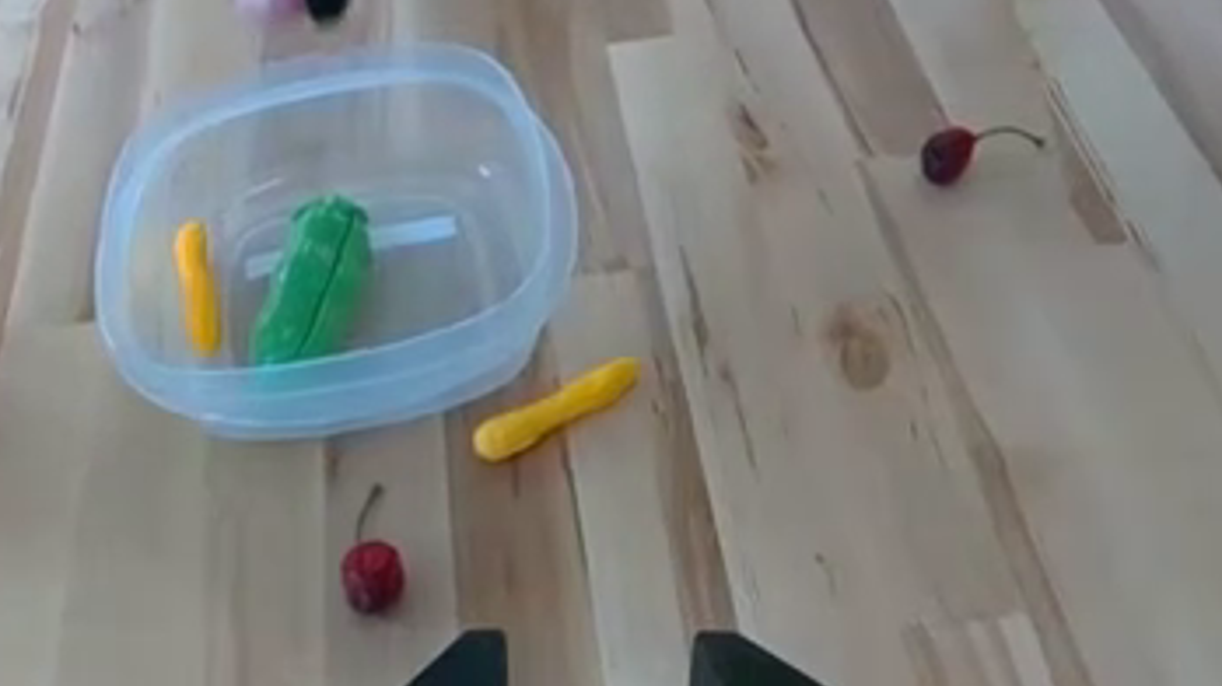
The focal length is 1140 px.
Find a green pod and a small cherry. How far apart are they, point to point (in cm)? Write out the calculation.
Green pod: pixel (309, 309), depth: about 42.8 cm
Small cherry: pixel (947, 152), depth: about 44.8 cm
Offset in the image plane: about 25.7 cm
Depth offset = 44.8 - 42.8 = 2.0 cm
Total distance = sqrt(offset in the image plane^2 + depth offset^2) = sqrt(25.7^2 + 2.0^2) = 25.8 cm
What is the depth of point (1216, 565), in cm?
35.2
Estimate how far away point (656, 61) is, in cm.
51.7
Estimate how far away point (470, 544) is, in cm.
38.5
